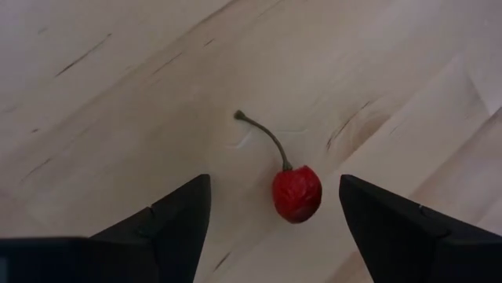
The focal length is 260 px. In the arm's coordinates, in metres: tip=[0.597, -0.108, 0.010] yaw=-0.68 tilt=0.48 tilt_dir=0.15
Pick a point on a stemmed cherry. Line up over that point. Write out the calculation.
Stemmed cherry: at (297, 192)
Spot straight below the gripper: (276, 188)
Gap right in the picture ≈ 0.003 m
Gap up in the picture ≈ 0.000 m
Picture right, in the arm's axes = (cos(yaw), sin(yaw)) = (cos(-0.68), sin(-0.68)) = (0.778, -0.629)
Picture up, in the arm's axes = (-sin(yaw), cos(yaw)) = (0.629, 0.778)
Move = gap right × picture right + gap up × picture up = 0.003 × (0.778, -0.629) + 0.000 × (0.629, 0.778) = (0.002, -0.002) m
Goal = tip + move = (0.597, -0.108) + (0.002, -0.002) = (0.599, -0.110) m
Distance to move = √(0.002² + (-0.002)²) = 0.003 m
Lined up before moving (within 0.02 m)? 0.003 < 0.02, so yes
